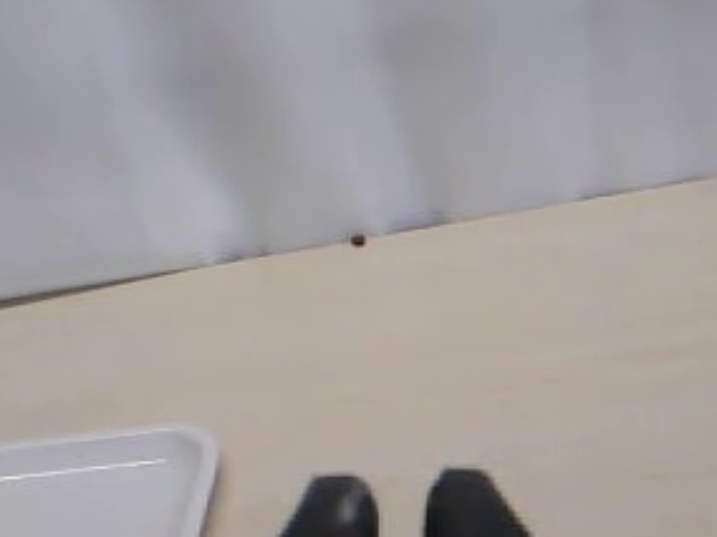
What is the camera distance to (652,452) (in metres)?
0.483

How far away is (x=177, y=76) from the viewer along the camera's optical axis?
2.111 feet

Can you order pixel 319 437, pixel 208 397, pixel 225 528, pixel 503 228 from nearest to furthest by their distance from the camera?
pixel 225 528 → pixel 319 437 → pixel 208 397 → pixel 503 228

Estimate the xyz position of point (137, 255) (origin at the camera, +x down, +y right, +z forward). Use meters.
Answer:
(-0.007, -0.123, 0.694)

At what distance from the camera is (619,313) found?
0.581 m

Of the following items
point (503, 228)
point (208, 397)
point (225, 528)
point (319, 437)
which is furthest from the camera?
point (503, 228)

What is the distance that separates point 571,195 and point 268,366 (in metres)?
0.210

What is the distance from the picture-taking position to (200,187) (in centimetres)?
67.6

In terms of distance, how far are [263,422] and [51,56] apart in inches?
8.89

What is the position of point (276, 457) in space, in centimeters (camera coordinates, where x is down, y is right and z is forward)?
(8.0, -3.5, 52.2)

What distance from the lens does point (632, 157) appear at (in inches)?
26.97

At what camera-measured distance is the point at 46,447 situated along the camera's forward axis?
0.540m

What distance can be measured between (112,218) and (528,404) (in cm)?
27.2

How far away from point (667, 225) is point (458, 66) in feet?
0.453

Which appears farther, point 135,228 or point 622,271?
point 135,228

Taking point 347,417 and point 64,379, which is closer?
point 347,417

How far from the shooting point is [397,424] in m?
0.528

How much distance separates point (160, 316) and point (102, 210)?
0.070m

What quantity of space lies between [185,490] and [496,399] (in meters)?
0.137

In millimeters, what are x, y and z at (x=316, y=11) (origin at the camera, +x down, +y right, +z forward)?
(-130, -21, 631)

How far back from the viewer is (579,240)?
0.656 metres

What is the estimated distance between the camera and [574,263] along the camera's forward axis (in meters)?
0.633

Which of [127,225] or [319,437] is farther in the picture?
[127,225]
